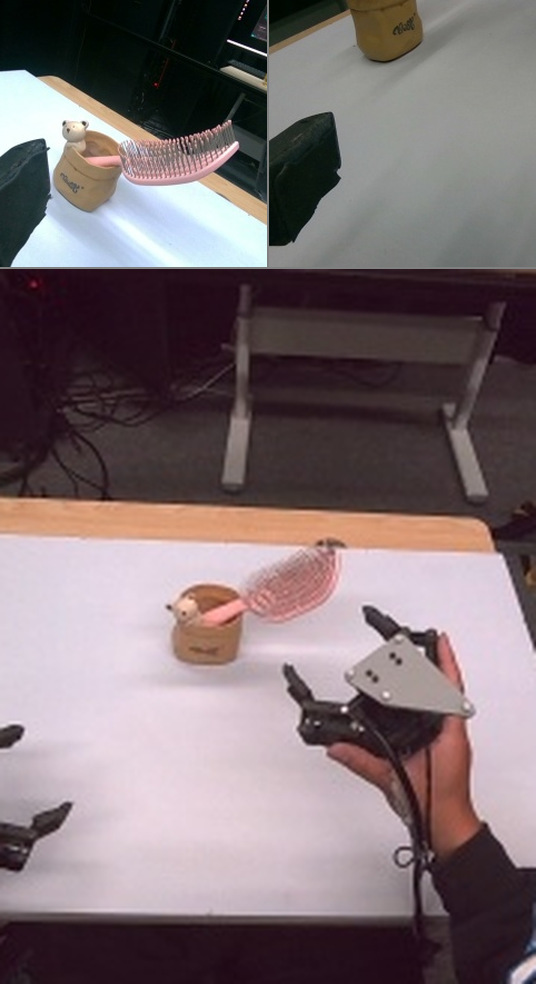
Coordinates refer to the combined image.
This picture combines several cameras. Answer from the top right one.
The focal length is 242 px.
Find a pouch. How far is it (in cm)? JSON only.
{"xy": [387, 28], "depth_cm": 26.5}
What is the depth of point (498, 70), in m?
0.247
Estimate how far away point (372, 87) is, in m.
0.260
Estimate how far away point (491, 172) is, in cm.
16.3
